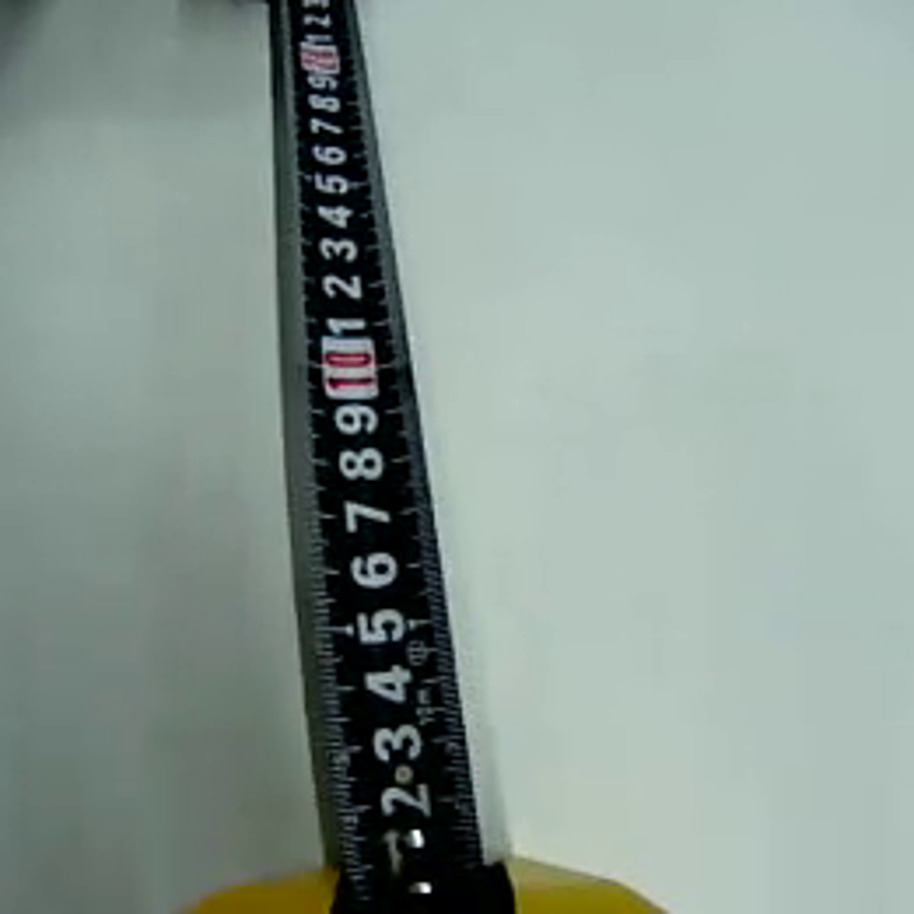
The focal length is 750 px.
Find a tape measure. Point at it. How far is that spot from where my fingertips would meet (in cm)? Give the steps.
Where the fingertips would meet: pixel (420, 860), depth: about 12.5 cm
Tape measure: pixel (362, 534), depth: about 12.8 cm
Ahead = object depth - fingertip depth = 12.8 - 12.5 = 0.3 cm
Right of the fingertips: about -1.0 cm
Down from the fingertips: about -5.9 cm
Total distance = sqrt(ahead^2 + right^2 + down^2) = sqrt(0.3^2 + (-1.0)^2 + (-5.9)^2) = 6.0 cm
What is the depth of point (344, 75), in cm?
16.6
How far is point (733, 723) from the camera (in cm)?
13.1
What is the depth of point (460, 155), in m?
0.169
